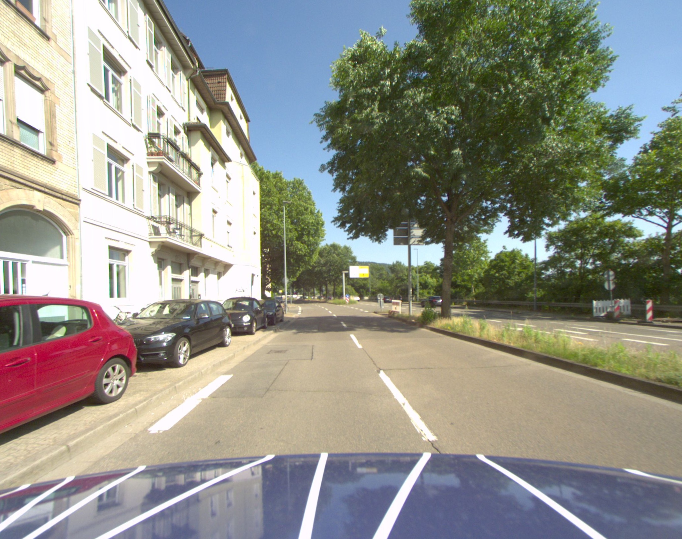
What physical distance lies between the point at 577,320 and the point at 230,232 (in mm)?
24691

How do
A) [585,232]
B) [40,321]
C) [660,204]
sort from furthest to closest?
[585,232] → [660,204] → [40,321]

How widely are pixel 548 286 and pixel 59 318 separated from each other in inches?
1381

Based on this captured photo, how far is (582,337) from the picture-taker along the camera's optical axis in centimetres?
1178

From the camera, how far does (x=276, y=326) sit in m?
16.7

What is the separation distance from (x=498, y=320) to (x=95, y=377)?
21493 mm

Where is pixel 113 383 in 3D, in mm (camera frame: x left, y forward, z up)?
(3232, 3968, -1602)

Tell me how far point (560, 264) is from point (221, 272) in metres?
28.2

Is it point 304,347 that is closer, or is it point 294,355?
point 294,355

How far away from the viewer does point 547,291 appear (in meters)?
30.1

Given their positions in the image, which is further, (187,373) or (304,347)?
(304,347)

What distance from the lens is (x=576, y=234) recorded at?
980 inches

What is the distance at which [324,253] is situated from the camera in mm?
62313

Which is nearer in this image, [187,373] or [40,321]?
[40,321]

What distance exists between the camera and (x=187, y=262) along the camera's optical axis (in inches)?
660

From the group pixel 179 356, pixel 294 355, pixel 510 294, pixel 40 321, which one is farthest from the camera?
pixel 510 294

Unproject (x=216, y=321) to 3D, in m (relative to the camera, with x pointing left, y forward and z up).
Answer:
(3.52, 8.21, -1.45)

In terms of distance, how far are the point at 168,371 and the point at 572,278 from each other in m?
31.3

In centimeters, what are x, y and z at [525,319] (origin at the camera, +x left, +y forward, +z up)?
(-1328, 2265, -369)

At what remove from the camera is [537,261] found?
28252 millimetres

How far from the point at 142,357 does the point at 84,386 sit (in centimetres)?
197

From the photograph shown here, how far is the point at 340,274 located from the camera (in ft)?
220

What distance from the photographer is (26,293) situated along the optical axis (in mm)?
7575
